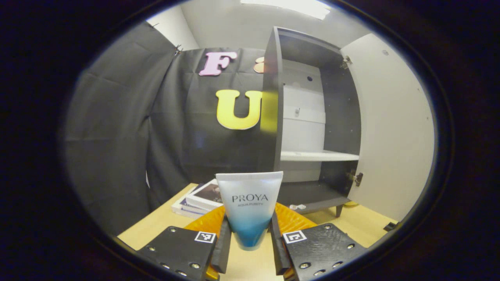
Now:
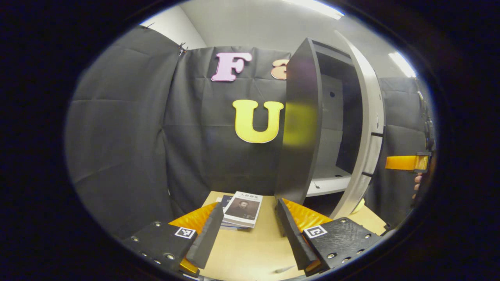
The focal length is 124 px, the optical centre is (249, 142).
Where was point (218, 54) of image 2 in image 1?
[207, 54]
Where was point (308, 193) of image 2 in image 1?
[284, 156]
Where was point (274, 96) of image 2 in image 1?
[255, 86]
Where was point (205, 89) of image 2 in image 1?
[192, 82]
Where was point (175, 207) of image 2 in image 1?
[151, 198]
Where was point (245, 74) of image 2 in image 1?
[230, 69]
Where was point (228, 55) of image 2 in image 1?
[216, 54]
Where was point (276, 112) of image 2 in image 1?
[257, 100]
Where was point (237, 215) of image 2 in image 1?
[208, 198]
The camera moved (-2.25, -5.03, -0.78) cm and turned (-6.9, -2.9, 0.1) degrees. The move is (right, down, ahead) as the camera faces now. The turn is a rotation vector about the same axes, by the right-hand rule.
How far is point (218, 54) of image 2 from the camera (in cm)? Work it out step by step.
In image 1: (207, 54)
Lens distortion: too large to triangulate
Depth by eye: about 19.2 cm
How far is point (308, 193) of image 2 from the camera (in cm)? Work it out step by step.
In image 1: (284, 156)
Lens distortion: too large to triangulate
Depth by eye: about 9.2 cm
